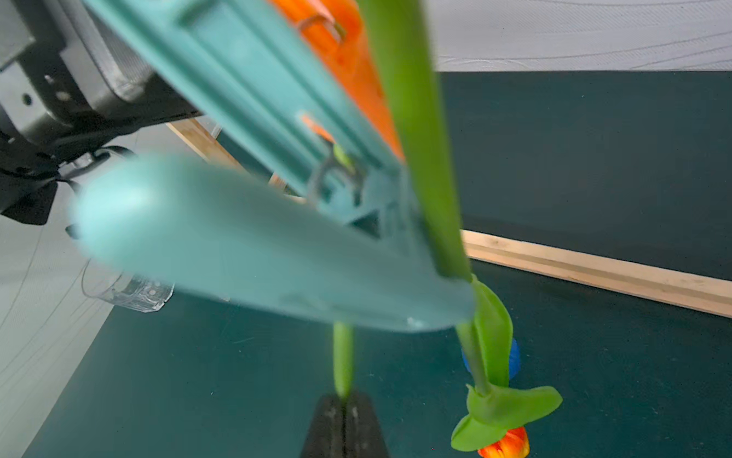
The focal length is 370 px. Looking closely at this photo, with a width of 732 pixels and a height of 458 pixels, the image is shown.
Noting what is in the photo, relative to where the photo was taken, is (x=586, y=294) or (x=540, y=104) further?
(x=540, y=104)

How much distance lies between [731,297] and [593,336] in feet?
0.303

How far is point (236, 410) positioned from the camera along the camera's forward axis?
1.353 feet

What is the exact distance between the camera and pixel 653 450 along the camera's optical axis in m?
0.299

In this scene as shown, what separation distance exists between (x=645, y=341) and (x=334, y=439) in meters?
0.346

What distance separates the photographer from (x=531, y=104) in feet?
1.575

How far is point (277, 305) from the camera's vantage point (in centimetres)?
6.3

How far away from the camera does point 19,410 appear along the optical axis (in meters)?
0.519

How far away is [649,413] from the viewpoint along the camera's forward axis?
30.9 cm

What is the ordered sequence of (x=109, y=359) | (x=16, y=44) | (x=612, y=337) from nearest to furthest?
(x=16, y=44) < (x=612, y=337) < (x=109, y=359)

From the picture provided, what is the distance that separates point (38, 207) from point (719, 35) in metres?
0.594

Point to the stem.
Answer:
(342, 360)

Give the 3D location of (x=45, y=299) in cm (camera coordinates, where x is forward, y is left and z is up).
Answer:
(51.3, 48.0, -9.9)

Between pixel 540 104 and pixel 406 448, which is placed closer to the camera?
pixel 406 448

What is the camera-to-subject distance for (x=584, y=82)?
470 millimetres

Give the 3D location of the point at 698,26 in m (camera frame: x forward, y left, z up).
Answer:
(0.403, -0.341, 0.197)

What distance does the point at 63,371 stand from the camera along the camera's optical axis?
0.559 meters

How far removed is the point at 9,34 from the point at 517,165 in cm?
44.7
